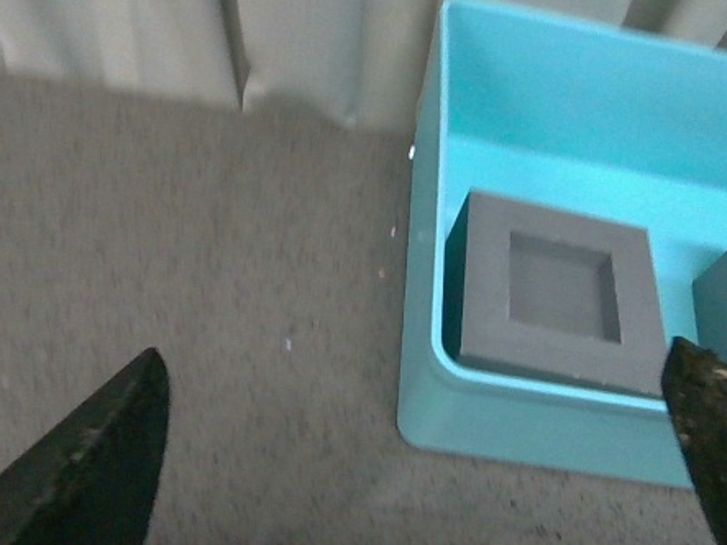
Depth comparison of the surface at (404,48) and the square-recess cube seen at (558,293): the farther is the surface at (404,48).
